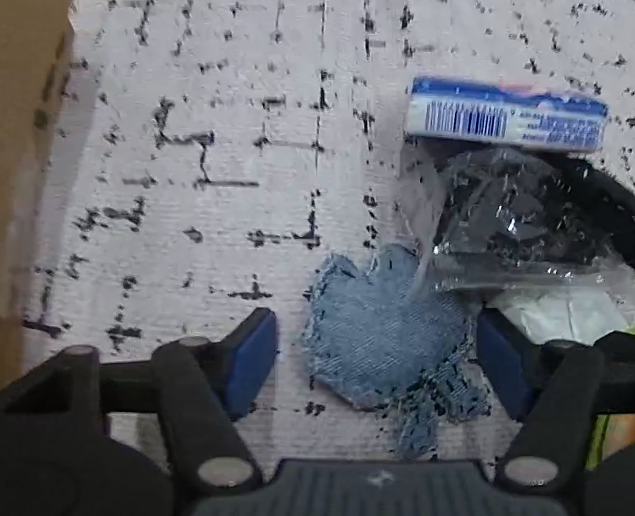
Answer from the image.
Of the two, the spot at (209, 106) and the spot at (396, 315), the one nearest the camera is the spot at (396, 315).
For the spot at (469, 3) versus the spot at (369, 416), closer to the camera is the spot at (369, 416).
From the lens, the spot at (128, 319) is about 6.5 in away.
The spot at (369, 416) and the spot at (209, 106) are 5.3 in apart.
The image puts the spot at (91, 318) at a depth of 6.5 in.
